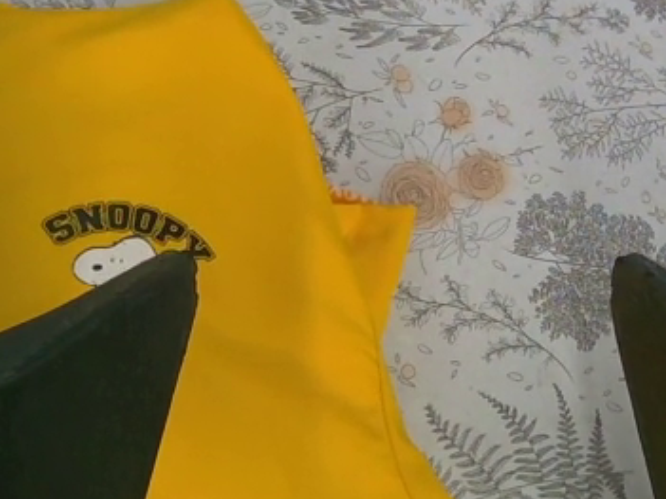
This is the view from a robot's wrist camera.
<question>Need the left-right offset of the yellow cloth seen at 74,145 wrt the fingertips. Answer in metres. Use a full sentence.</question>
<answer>Measured sideways from the fingers, the position of the yellow cloth seen at 74,145 is 0.131 m left.</answer>
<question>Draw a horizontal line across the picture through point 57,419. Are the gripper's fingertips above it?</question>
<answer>Yes.</answer>
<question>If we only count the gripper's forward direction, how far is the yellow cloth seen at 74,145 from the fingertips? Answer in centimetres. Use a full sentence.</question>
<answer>Counting only the direction the gripper points, the yellow cloth seen at 74,145 is ahead of the jaw tips by 11.2 cm.</answer>
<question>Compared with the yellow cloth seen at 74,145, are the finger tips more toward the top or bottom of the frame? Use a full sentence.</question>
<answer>The finger tips are closer to the bottom edge than the yellow cloth seen at 74,145.</answer>
